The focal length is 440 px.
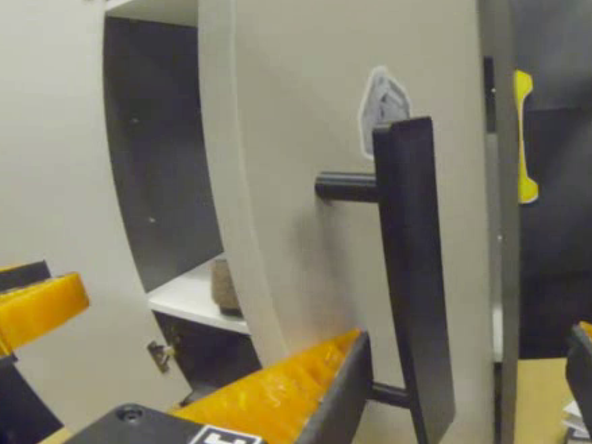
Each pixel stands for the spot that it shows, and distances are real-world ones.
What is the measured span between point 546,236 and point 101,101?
2.757ft

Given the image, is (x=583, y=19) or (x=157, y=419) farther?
(x=583, y=19)

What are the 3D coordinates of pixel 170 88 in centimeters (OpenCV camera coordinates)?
(-21.7, -22.6, 65.2)

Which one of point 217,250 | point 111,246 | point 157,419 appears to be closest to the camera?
point 157,419

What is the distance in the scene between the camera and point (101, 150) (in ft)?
1.785

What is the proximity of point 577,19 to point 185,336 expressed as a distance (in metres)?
0.943

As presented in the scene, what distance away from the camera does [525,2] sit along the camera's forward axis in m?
0.636

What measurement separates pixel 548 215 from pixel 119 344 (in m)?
0.809

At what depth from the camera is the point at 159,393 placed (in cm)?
60.3

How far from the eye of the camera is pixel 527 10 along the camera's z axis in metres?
0.638

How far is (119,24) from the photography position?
0.533 meters

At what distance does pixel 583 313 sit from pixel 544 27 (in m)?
0.714

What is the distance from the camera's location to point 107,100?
54.2 cm

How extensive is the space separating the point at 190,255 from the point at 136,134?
0.236 meters

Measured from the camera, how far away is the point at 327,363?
136mm

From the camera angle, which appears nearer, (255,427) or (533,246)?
(255,427)

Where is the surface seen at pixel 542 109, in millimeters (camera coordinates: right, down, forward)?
(454, -237, 685)

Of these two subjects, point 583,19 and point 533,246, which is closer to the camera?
point 583,19

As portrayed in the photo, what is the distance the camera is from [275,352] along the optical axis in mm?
147

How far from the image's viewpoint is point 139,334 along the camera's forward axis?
1.944 ft

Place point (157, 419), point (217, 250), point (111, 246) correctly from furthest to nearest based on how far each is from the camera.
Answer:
point (217, 250) > point (111, 246) > point (157, 419)

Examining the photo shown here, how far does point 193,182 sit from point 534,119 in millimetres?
638

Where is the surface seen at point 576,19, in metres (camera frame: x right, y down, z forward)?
(0.494, -0.428, 0.590)
